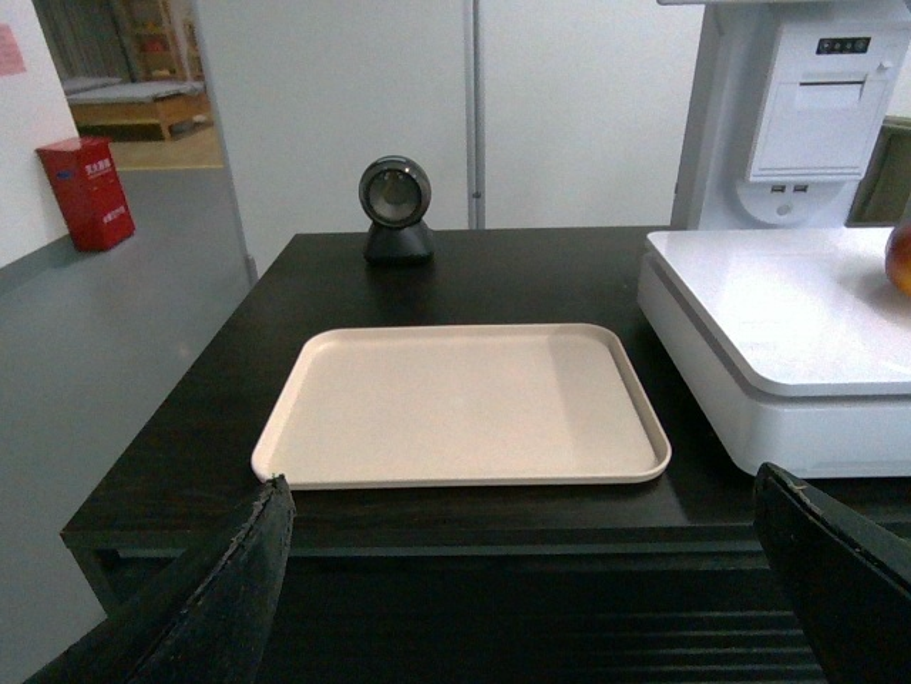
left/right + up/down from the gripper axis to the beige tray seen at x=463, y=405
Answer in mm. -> 10 millimetres to the left; 215 millimetres down
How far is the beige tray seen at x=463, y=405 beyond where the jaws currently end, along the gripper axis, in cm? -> 32.1 centimetres
